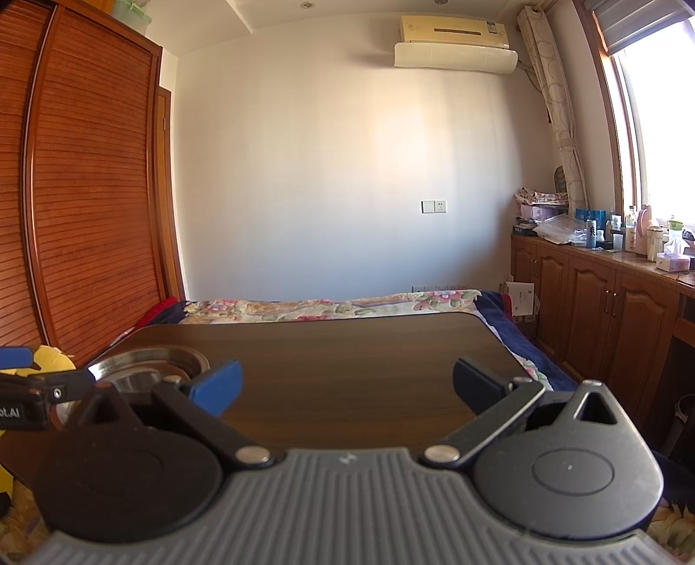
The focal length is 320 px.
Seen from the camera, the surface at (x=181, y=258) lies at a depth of 91.5 inches.
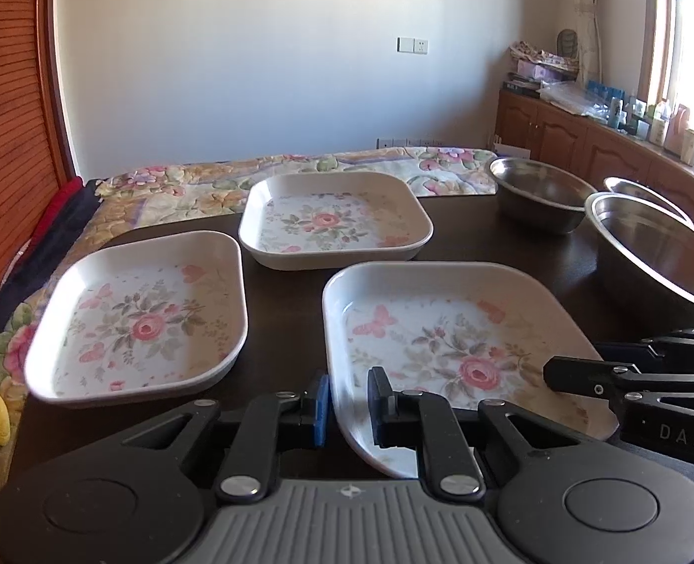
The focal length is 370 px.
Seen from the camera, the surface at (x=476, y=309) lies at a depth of 8.5 inches.
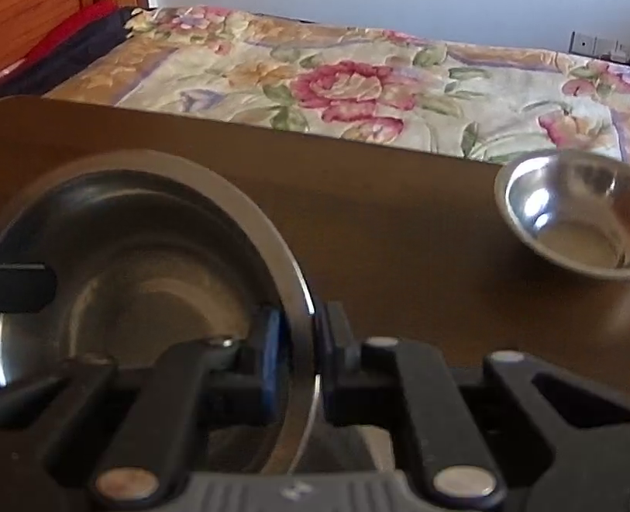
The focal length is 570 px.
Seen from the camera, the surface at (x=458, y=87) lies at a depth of 44.8 inches.
